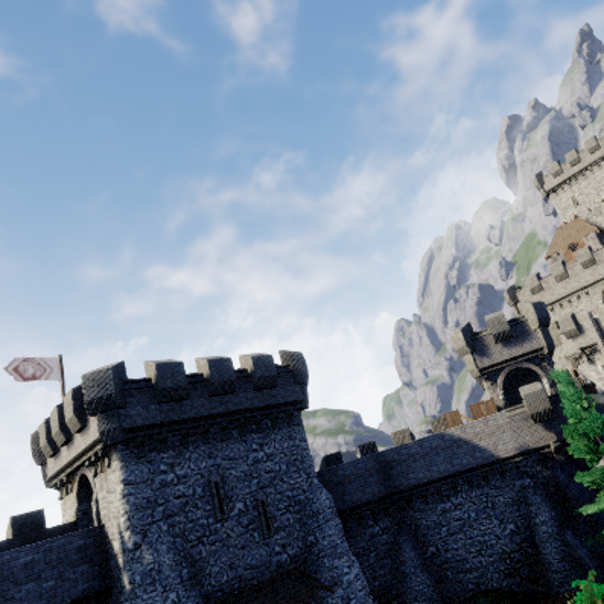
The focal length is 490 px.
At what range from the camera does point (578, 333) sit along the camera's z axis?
41.9m

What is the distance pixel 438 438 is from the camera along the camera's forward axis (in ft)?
96.9

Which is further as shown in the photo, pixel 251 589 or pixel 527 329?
pixel 527 329

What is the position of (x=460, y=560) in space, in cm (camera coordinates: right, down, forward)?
(952, 1546, 2796)

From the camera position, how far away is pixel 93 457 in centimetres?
2332

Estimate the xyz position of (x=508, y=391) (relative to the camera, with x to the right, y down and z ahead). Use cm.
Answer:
(1630, 709, 3622)

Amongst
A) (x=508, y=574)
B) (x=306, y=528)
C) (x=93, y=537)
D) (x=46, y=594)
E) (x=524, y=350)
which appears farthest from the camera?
(x=524, y=350)

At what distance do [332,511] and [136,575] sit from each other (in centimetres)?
996

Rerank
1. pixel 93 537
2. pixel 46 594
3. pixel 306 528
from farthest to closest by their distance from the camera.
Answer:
pixel 306 528
pixel 93 537
pixel 46 594

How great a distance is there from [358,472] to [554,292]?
31.5 metres

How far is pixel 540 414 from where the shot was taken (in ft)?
88.3

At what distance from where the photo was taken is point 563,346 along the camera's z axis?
4501 cm

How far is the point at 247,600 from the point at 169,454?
23.5 feet

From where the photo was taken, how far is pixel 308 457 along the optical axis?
88.7ft

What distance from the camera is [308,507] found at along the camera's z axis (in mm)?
25576

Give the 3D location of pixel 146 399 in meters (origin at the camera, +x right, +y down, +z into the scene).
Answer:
(-6.79, 4.42, 23.17)

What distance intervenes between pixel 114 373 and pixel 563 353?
4328cm

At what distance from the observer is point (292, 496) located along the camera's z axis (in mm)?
25485

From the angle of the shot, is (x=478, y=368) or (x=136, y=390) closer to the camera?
(x=136, y=390)

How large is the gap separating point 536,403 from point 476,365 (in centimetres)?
659

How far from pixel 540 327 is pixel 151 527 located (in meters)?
26.5

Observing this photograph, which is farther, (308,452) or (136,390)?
(308,452)

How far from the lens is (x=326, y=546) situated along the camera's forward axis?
24704mm
